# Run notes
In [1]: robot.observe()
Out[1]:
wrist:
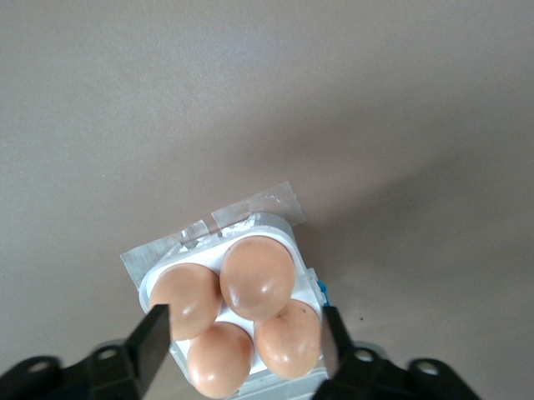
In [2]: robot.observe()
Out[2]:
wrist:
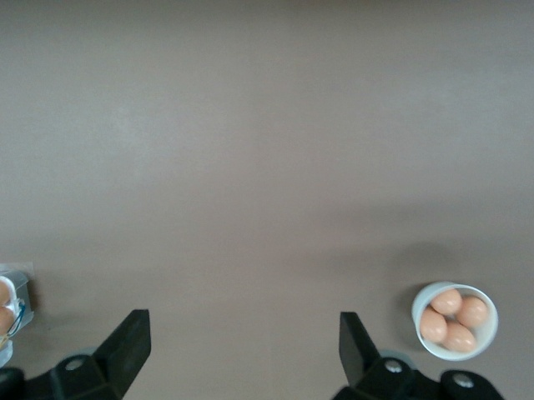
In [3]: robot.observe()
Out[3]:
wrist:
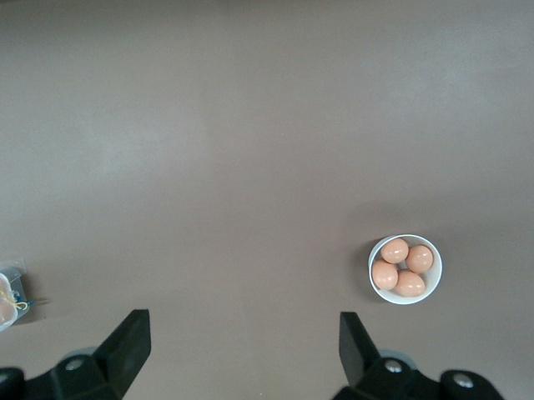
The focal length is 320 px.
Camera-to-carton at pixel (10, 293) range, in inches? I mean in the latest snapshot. 21.8
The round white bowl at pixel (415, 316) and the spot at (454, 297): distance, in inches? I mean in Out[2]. 2.5
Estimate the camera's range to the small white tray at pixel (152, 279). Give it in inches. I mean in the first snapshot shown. 7.5
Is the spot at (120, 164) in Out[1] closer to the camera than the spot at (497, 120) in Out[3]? yes
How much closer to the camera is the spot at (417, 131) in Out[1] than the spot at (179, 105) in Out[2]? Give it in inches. 11.1
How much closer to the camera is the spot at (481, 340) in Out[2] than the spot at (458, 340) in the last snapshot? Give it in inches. 4.0
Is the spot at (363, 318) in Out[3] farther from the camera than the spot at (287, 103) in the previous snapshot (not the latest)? yes
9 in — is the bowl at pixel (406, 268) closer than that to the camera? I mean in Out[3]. no
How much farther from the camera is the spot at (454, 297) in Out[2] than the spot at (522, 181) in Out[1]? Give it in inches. 10.3
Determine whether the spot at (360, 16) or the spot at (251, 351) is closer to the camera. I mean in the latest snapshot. spot at (360, 16)
